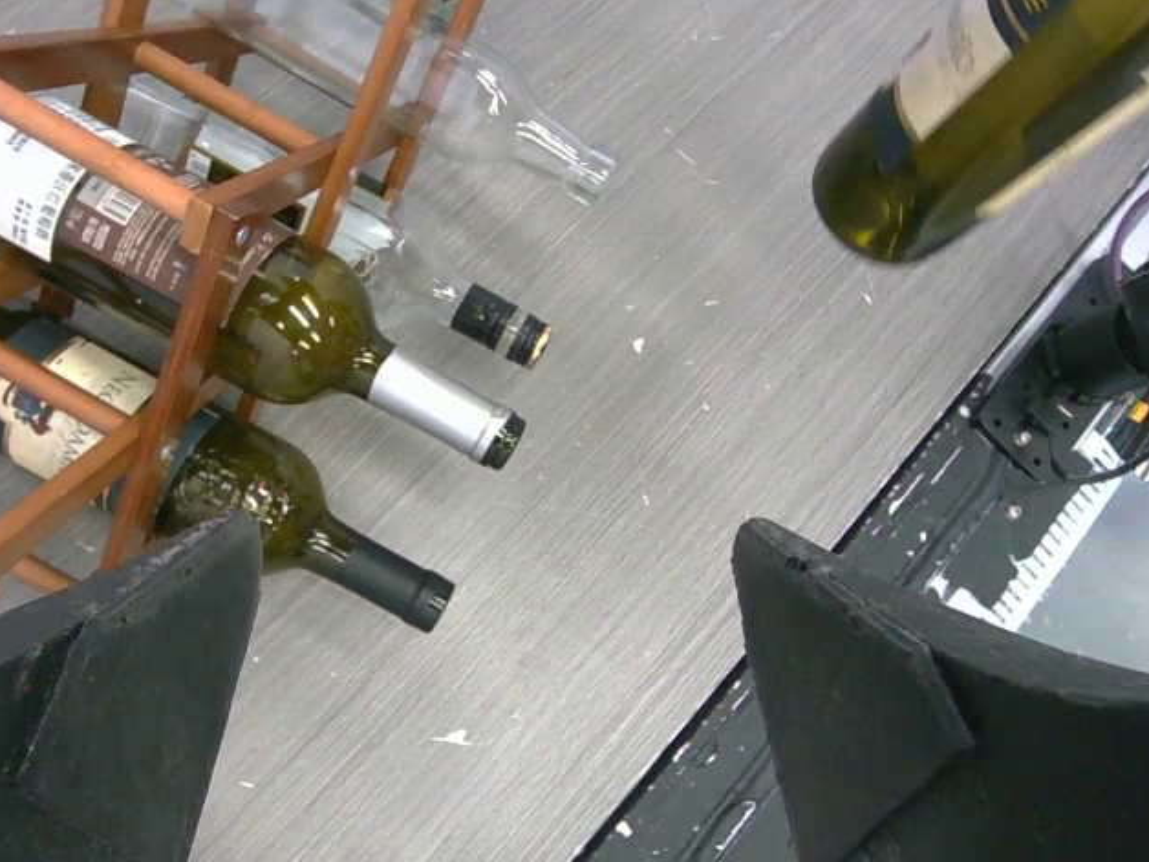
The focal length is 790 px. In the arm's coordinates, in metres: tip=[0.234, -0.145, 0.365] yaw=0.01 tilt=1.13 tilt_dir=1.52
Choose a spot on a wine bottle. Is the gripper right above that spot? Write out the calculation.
Wine bottle: at (240, 469)
Going straight down, the gripper lands at: (425, 590)
Error right in the picture: about -0.092 m
Error up in the picture: about 0.056 m
Picture right, in the arm's axes = (cos(yaw), sin(yaw)) = (cos(0.01), sin(0.01)) = (1.000, 0.010)
Picture up, in the arm's axes = (-sin(yaw), cos(yaw)) = (-0.010, 1.000)
Move = error right * picture right + error up * picture up = -0.092 * (1.000, 0.010) + 0.056 * (-0.010, 1.000) = (-0.093, 0.055) m
Goal = tip + move = (0.234, -0.145) + (-0.093, 0.055) = (0.141, -0.090) m
Distance to move = sqrt((-0.093)^2 + 0.055^2) = 0.108 m
Lined up (within 0.02 m)? 0.108 >= 0.02, so no
